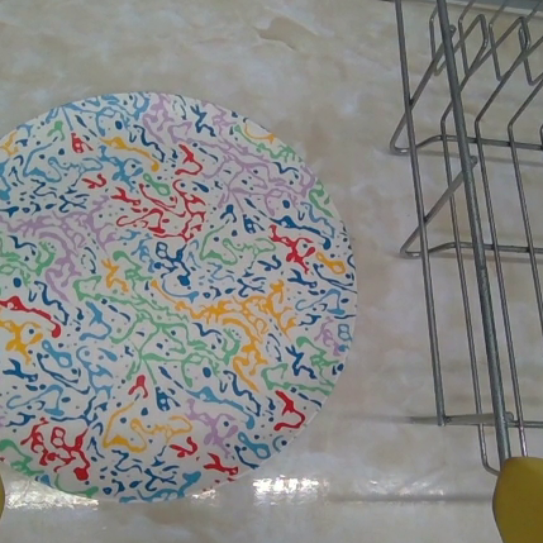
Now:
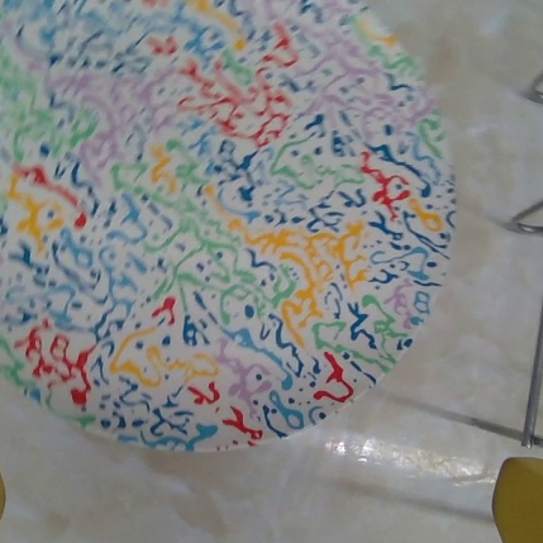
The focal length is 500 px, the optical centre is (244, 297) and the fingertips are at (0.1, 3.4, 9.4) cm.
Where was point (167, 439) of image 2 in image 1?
[161, 492]
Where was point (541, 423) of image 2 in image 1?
[466, 407]
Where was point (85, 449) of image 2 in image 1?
[95, 519]
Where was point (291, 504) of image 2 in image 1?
[278, 525]
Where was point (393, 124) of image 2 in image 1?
[288, 199]
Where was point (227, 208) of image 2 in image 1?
[171, 294]
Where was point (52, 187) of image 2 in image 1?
[28, 310]
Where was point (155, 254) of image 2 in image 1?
[121, 344]
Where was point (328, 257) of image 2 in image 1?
[261, 314]
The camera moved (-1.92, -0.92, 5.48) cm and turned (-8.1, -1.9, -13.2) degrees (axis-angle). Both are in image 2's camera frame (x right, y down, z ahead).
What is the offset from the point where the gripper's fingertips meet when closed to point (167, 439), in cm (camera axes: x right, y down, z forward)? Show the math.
In image 1: (161, 492)
Lens distortion: small
Without the rotation = (161, 492) rotated by (8.1, 1.9, 13.2) degrees = (148, 393)
Shift in y = 393 - 439 = -46 px
Pixels from centre = 393 - 297 = 96 px
Depth = (focal length * move down - pixels from centre * move ahead) / shift = (500 * (-0.92) - 96 * 5.48) / (-46) = (-460 - 526.08) / (-46) = -986.08 / (-46) = 21.4 cm
Right of the camera = (x - centre x) * depth / focal length = (167 - 244) * 21.4 / 500 = -3.3 cm
Down from the camera = (y - centre y) * depth / focal length = (439 - 297) * 21.4 / 500 = 6.1 cm
From the fingertips = (right, down, depth) - fingertips = (-3.3, 6.1, 21.4) - (0.1, 3.4, 9.4) = (-3.4, 2.7, 12.0) cm
Between the fingers? no
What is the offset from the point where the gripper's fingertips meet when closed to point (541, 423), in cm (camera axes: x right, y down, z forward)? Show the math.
In image 1: (466, 407)
Lens distortion: small
Without the rotation = (466, 407) rotated by (8.1, 1.9, 13.2) degrees = (457, 385)
Shift in x = 457 - 541 = -84 px
Pixels from centre = 457 - 244 = 213 px
Depth = (focal length * move right - pixels from centre * move ahead) / shift = (500 * (-1.92) - 213 * 5.48) / (-84) = (-960 - 1167.24) / (-84) = -2127.24 / (-84) = 25.3 cm
Right of the camera: about 15.2 cm
Down from the camera: about 6.5 cm
From the fingertips = (right, down, depth) - fingertips = (15.2, 6.5, 25.3) - (0.1, 3.4, 9.4) = (15.1, 3.1, 15.9) cm
Between the fingers? no
